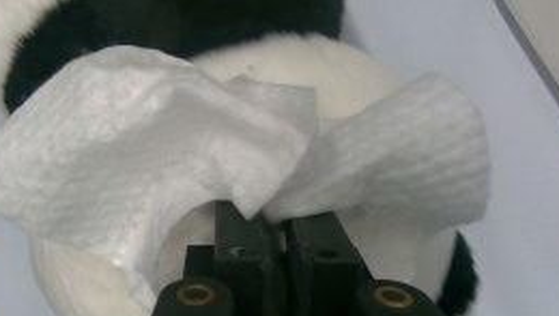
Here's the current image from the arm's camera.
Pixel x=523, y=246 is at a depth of 23.1 centimeters.
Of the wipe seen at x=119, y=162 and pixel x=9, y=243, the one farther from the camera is pixel x=9, y=243.
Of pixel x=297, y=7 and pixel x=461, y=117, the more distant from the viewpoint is pixel x=297, y=7.
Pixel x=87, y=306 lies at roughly 10.6 centimeters from the camera.
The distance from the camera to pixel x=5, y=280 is 20.7 centimeters.
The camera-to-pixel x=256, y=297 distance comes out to 7.6 centimeters.
